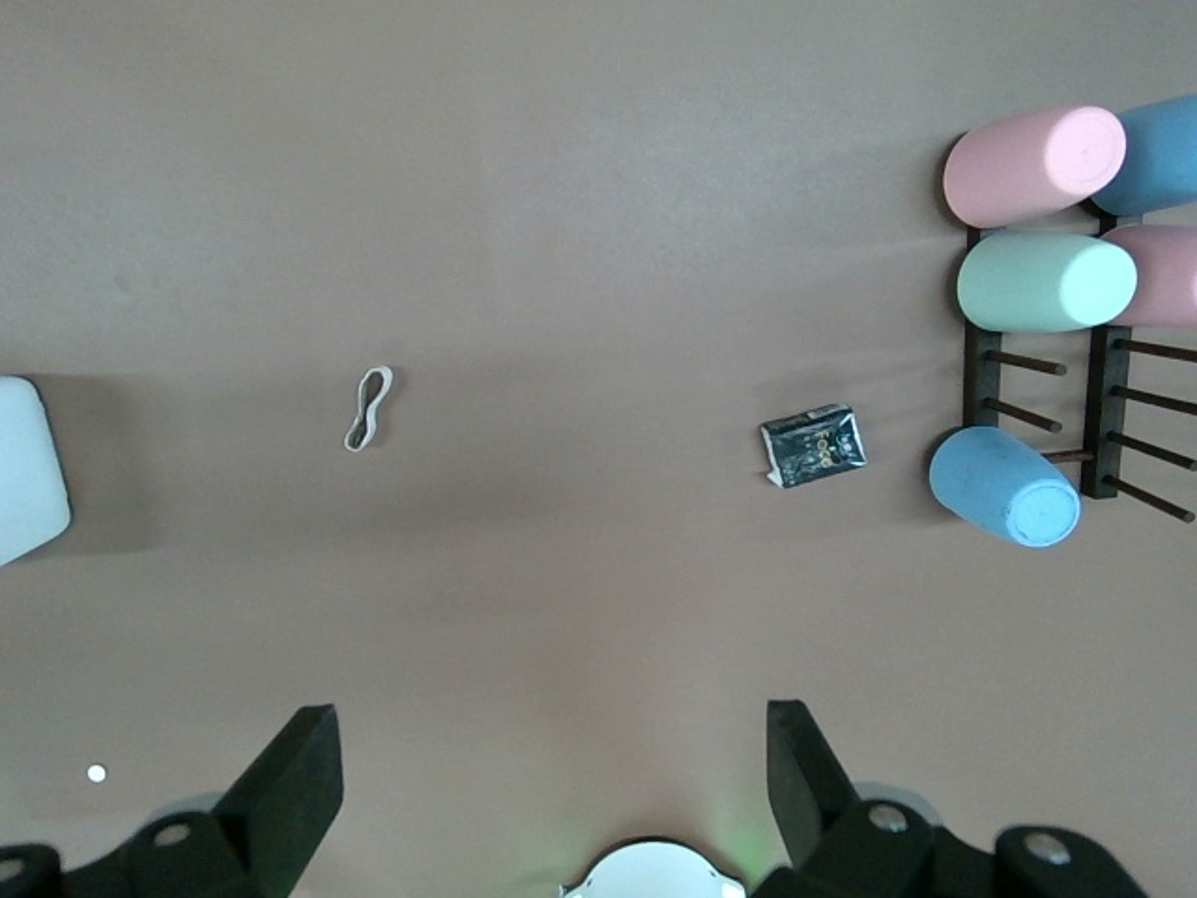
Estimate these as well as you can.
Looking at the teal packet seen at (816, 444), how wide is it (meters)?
0.075m.
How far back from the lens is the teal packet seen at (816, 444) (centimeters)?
59.8cm.
